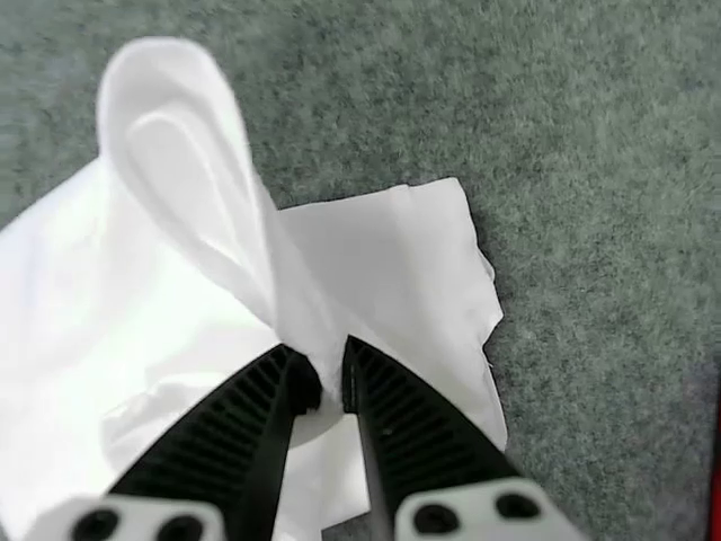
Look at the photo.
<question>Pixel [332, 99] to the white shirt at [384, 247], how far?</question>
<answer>around 0.062 meters</answer>
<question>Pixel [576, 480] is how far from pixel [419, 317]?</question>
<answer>around 0.097 meters</answer>
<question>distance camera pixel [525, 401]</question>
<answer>around 0.208 meters</answer>
